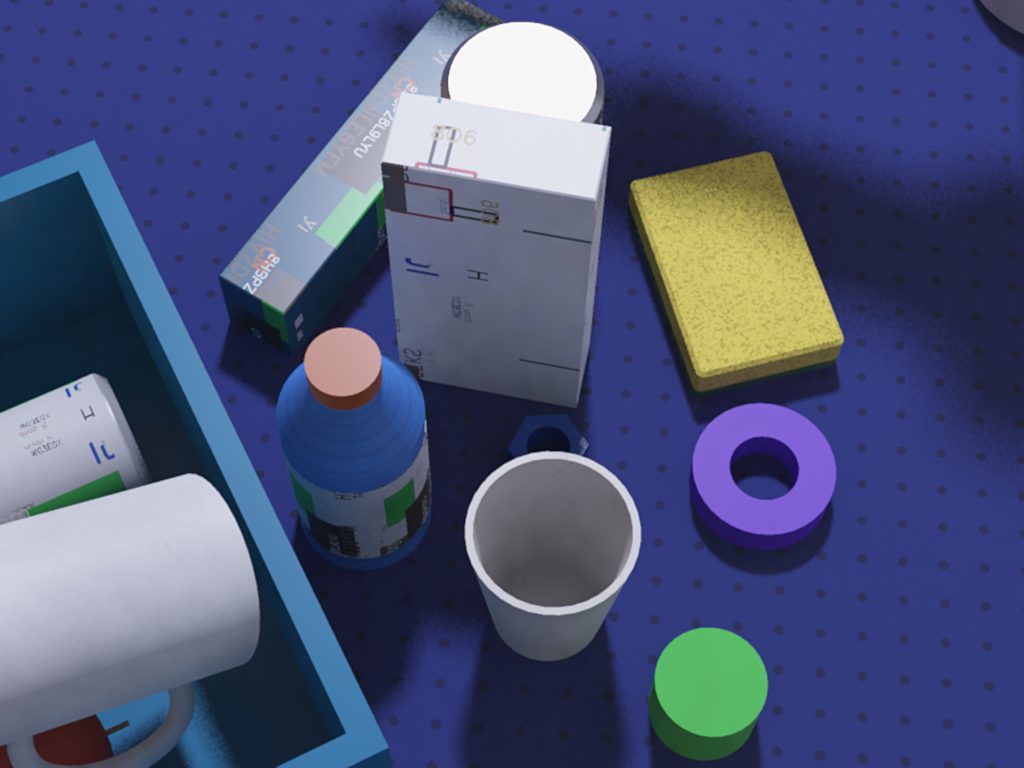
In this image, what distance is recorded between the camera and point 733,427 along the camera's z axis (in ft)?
2.830

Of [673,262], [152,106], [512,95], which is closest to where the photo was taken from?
[512,95]

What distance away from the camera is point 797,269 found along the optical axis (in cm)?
89.4

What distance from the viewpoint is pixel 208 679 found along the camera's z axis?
2.701 feet

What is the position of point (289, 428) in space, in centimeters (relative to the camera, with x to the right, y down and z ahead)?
(-9.1, 1.8, 76.0)

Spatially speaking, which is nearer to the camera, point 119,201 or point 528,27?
point 119,201

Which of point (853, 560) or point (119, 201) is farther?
point (853, 560)

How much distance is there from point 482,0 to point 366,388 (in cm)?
34.1

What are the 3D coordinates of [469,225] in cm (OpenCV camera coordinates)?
(-1.7, -6.4, 75.6)

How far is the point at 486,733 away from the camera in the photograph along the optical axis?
2.679 ft

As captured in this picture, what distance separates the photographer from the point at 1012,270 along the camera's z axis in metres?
0.923

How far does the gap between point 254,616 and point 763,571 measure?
0.255 metres

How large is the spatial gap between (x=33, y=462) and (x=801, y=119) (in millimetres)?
425

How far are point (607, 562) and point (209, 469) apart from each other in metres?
0.181

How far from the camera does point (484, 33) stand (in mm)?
849

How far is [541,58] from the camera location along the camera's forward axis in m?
0.843

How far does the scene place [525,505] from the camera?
2.637 ft
